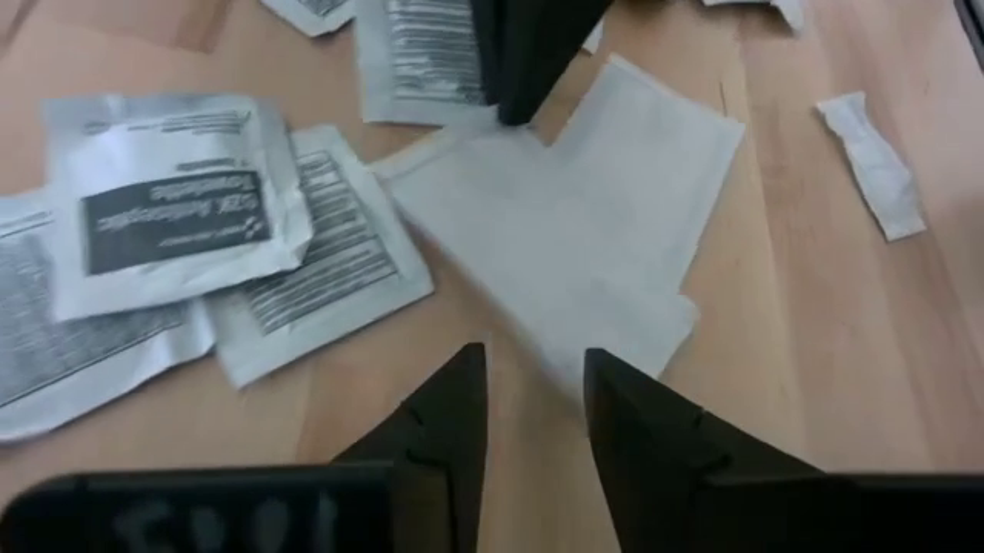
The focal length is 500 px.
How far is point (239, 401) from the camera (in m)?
0.106
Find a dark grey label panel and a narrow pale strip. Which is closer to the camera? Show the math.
Dark grey label panel: at (171, 217), depth ≈ 11.0 cm
Narrow pale strip: at (869, 140), depth ≈ 19.2 cm
Compare the depths: 11.0 < 19.2
Closer to the camera: dark grey label panel
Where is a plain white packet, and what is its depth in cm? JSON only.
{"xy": [585, 231], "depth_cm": 14.4}
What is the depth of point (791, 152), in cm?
18.0
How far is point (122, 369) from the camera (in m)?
0.101
